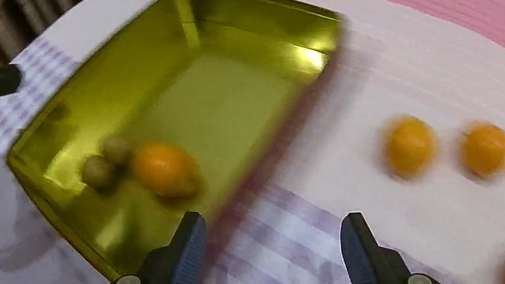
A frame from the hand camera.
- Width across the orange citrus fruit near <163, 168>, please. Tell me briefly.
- Something like 0.04 metres.
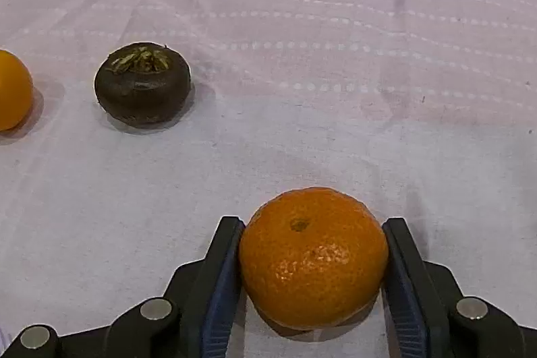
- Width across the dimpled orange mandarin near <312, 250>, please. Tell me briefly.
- Something like 0.04 metres.
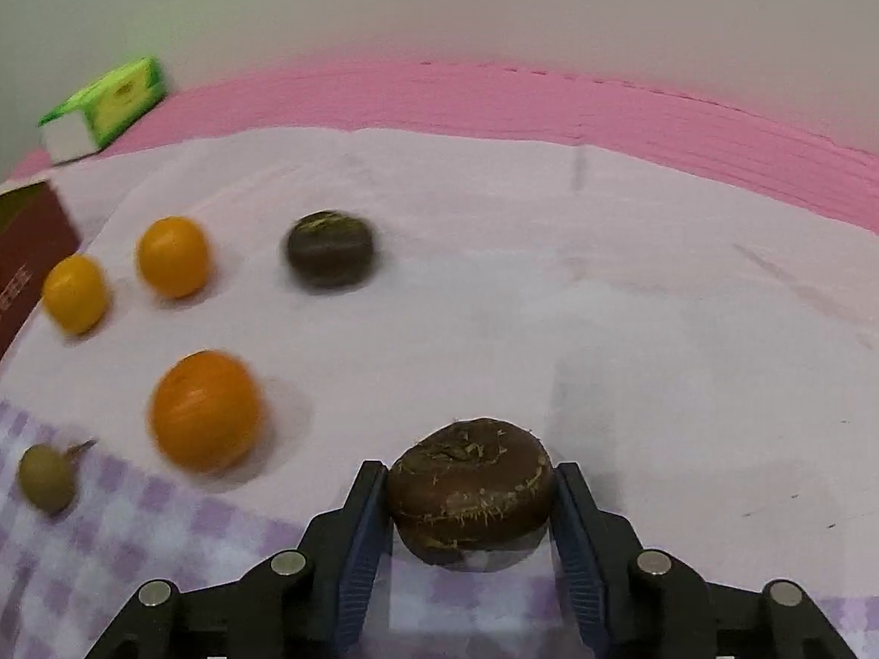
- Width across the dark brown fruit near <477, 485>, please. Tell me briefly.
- Something like 0.04 metres.
